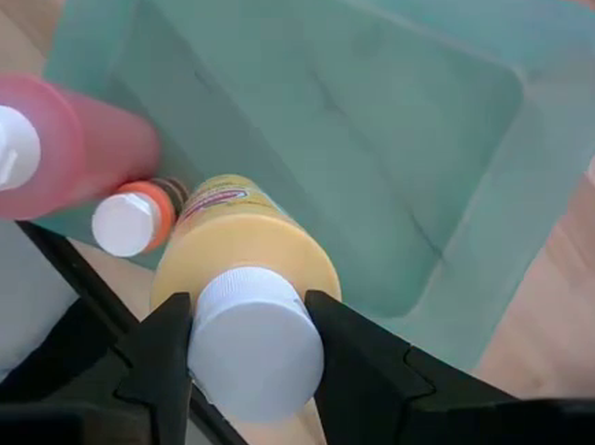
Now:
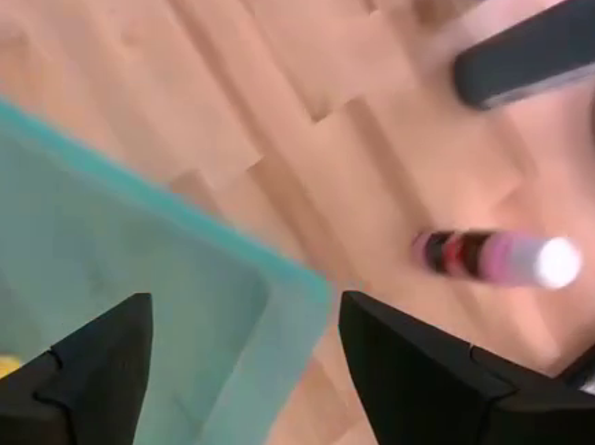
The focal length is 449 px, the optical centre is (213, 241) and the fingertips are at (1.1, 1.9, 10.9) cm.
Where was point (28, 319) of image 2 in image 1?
[263, 153]
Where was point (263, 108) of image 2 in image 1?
out of view
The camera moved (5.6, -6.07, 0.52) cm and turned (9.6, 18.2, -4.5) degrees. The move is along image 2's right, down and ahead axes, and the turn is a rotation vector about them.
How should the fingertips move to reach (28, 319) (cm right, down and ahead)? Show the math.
Same point in image 1: (263, 153)
Lens distortion: small
Without the rotation = (263, 153) rotated by (-9.6, -18.2, 4.5) degrees = (123, 228)
Disparity in x = 123 - 28 = 95 px
Pixels from centre = 123 - 213 = -90 px
Depth = (focal length * move right - pixels from centre * move ahead) / disparity = (449 * 5.6 - (-90) * 0.52) / 95 = (2514.4 - (-46.8)) / 95 = 2561.2 / 95 = 27.0 cm
Right of the camera ≈ -11.2 cm
Down from the camera ≈ 4.8 cm
From the fingertips = (right, down, depth) - fingertips = (-11.2, 4.8, 27.0) - (1.1, 1.9, 10.9) = (-12.3, 2.9, 16.1) cm
Between the fingers? no
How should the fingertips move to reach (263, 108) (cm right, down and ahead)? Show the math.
Same point in image 1: out of view, so can't triangulate
Depth ≈ 29.9 cm
Right of the camera = (x - centre x) * depth / focal length = (263 - 213) * 29.9 / 449 = 3.3 cm
Down from the camera = (y - centre y) * depth / focal length = (108 - 241) * 29.9 / 449 = -8.9 cm
From the fingertips = (right, down, depth) - fingertips = (3.3, -8.9, 29.9) - (1.1, 1.9, 10.9) = (2.2, -10.8, 19.0) cm
Between the fingers? no
